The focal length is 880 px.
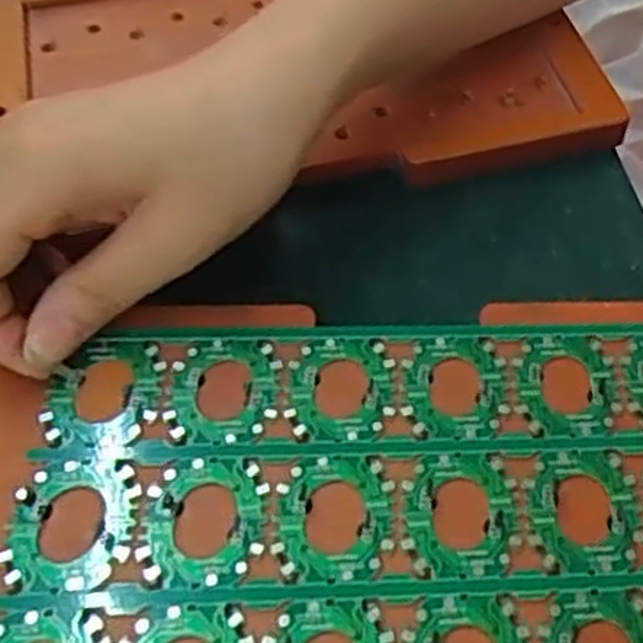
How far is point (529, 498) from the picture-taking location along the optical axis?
248mm

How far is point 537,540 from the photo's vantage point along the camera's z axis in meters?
0.241

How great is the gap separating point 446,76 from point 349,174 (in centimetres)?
6.1

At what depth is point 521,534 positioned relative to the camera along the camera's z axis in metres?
0.242

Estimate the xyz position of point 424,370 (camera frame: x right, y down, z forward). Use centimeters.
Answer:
(3.2, 1.5, 27.3)

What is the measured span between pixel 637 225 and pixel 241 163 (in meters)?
0.155

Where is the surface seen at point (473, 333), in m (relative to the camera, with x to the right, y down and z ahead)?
(0.049, 0.004, 0.278)

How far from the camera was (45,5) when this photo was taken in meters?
0.380

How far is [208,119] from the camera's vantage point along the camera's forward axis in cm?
25.6

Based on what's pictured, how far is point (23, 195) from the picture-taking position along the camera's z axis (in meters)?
0.245

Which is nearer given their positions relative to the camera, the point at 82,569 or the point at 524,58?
the point at 82,569

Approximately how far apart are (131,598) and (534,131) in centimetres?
20.6

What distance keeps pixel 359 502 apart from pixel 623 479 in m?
0.075

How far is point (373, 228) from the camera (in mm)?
324

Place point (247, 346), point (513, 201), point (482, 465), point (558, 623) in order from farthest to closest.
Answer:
point (513, 201) → point (247, 346) → point (482, 465) → point (558, 623)

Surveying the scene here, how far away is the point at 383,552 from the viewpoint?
0.244 m

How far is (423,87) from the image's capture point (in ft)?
1.144

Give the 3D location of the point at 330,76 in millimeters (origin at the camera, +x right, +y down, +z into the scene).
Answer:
(3, -76, 269)

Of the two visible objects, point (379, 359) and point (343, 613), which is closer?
point (343, 613)

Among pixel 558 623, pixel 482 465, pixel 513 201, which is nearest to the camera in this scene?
pixel 558 623

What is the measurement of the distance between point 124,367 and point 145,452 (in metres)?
0.029

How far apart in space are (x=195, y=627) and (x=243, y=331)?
0.284ft
